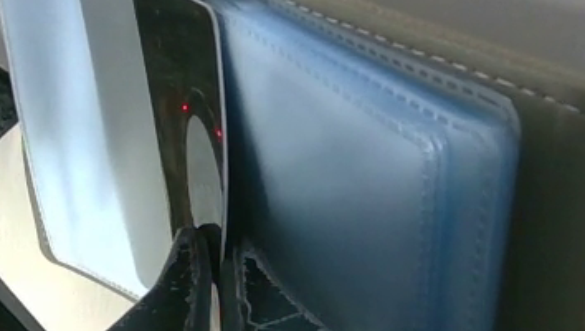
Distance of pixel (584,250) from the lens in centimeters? ~10.5 centimetres
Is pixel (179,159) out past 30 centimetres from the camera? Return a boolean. False
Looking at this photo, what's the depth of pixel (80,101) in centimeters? ~16.7 centimetres
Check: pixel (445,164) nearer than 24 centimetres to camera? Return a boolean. True
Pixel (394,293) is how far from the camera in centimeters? ~11.9 centimetres
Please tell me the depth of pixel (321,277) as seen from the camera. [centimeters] ~12.9 centimetres
